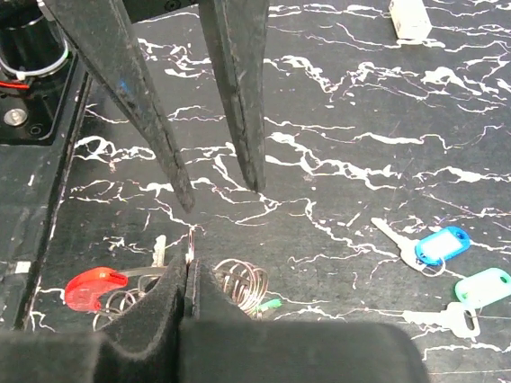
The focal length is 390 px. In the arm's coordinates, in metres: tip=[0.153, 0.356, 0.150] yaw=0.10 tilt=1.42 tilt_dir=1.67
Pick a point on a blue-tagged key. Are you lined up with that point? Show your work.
Blue-tagged key: at (448, 242)
Going straight down, the gripper lands at: (191, 348)
Offset right in the image ≈ 0.199 m
Offset up in the image ≈ 0.079 m
Image right, in the arm's axes = (cos(yaw), sin(yaw)) = (cos(0.10), sin(0.10)) = (0.995, 0.100)
Image up, in the arm's axes = (-sin(yaw), cos(yaw)) = (-0.100, 0.995)
Move = offset right × image right + offset up × image up = 0.199 × (0.995, 0.100) + 0.079 × (-0.100, 0.995) = (0.190, 0.099) m
Goal = tip + move = (0.153, 0.356) + (0.190, 0.099) = (0.343, 0.455) m
Distance to move = √(0.190² + 0.099²) = 0.214 m
Lined up (within 0.02 m)? 0.214 ≥ 0.02, so no
